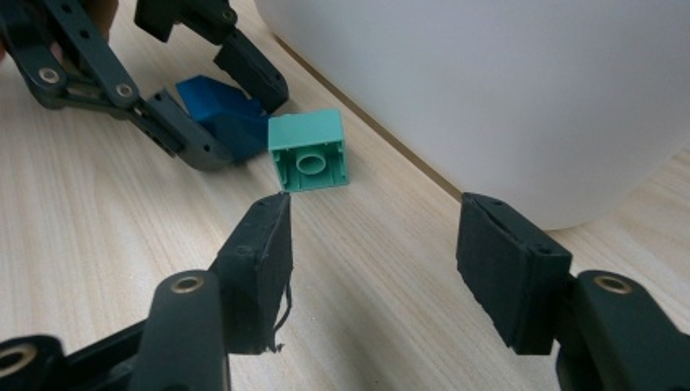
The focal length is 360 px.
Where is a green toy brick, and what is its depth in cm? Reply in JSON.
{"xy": [305, 134], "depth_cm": 14.9}
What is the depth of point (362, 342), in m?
0.129
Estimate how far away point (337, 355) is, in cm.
12.7
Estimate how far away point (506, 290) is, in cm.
7.4
